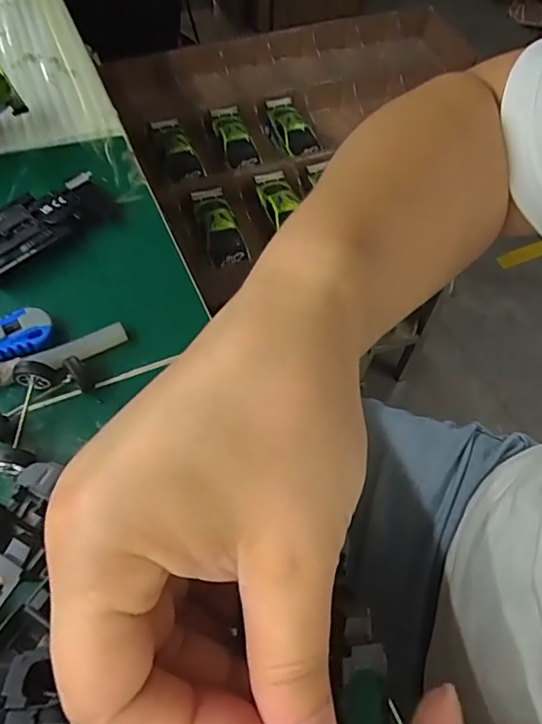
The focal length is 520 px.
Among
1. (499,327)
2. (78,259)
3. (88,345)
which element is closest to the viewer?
(88,345)

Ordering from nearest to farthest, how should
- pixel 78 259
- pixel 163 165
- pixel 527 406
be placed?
pixel 78 259
pixel 163 165
pixel 527 406

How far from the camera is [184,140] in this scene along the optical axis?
684 mm

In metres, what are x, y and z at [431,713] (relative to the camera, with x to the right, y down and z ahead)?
(0.048, 0.105, 0.154)

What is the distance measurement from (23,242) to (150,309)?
86 millimetres

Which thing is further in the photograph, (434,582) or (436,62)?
(436,62)

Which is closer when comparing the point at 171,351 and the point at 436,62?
the point at 171,351

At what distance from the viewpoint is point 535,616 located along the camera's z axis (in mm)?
283

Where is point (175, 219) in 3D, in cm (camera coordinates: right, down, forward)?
(-11.3, -16.9, 61.4)

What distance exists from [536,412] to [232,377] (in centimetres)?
113.3

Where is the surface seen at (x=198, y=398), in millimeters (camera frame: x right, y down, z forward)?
(-17, 8, 120)

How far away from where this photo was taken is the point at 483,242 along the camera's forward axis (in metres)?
0.26

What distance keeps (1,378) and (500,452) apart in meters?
0.40

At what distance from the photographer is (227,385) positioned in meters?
0.12

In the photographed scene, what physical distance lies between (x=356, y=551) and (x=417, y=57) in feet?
2.85

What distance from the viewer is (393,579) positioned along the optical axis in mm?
382

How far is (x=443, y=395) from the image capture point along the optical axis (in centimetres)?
112.1

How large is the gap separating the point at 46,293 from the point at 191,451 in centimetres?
22.9

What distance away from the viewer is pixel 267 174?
0.66 m

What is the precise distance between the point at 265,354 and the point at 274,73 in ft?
2.65

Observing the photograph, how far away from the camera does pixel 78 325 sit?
0.30 metres

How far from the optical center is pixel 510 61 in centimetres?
26.0
